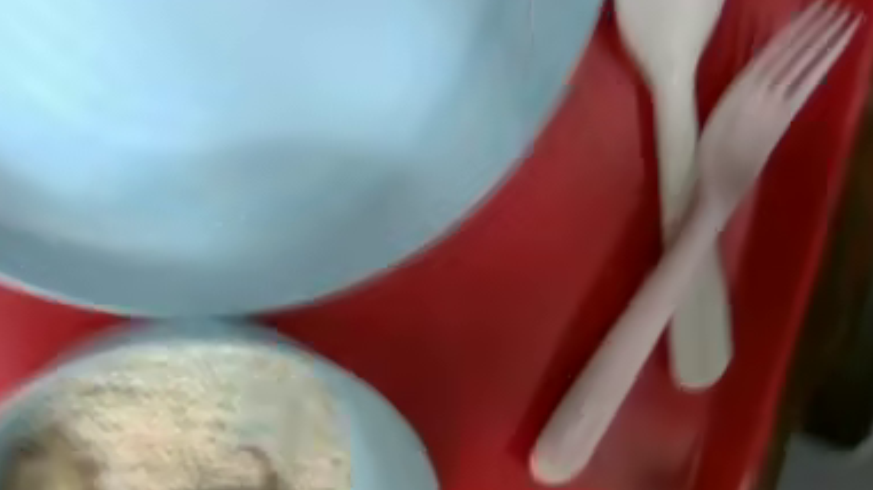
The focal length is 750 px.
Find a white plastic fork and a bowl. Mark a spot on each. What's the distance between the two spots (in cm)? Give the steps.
White plastic fork: at (757, 111), depth ~ 21.5 cm
Bowl: at (175, 129), depth ~ 18.0 cm
Offset across the image ~ 16.0 cm
Depth offset = 21.5 - 18.0 = 3.5 cm
Total distance = sqrt(offset across the image**2 + depth offset**2) = sqrt(16.0**2 + 3.5**2) = 16.4 cm
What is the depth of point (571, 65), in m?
0.186
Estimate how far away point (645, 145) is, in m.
0.218
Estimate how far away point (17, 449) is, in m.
0.192
